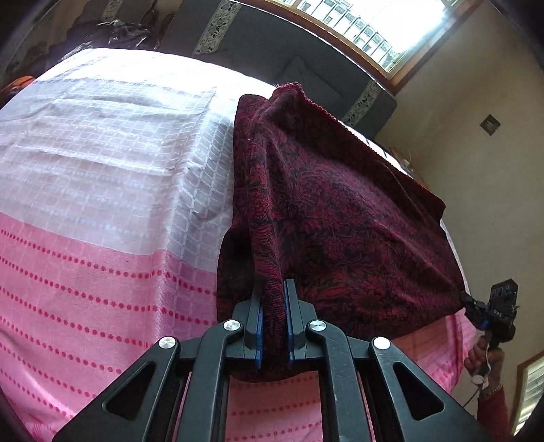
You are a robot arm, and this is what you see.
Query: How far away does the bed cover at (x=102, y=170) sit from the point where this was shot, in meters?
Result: It's 0.124 m away.
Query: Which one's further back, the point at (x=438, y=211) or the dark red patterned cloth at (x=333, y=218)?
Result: The point at (x=438, y=211), it's more distant.
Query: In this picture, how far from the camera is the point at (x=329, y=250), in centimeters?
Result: It's about 14.7 cm away.
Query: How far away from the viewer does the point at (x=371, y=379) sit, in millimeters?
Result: About 52 mm from the camera.
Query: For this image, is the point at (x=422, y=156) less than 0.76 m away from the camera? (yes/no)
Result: no
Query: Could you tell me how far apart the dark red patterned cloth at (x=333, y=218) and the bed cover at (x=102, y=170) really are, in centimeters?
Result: Straight line: 19.4 cm.
